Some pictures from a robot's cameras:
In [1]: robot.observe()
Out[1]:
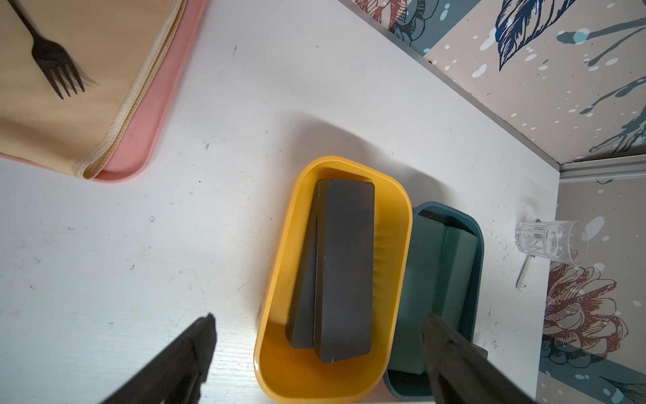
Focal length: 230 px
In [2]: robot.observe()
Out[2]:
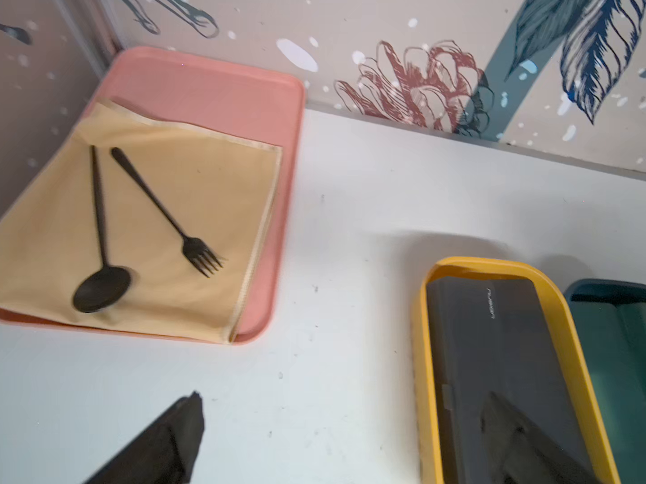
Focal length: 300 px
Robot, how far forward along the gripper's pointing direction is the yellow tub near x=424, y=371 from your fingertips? Around 13.7 centimeters
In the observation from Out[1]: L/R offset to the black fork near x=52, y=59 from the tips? Left 24.2 centimeters
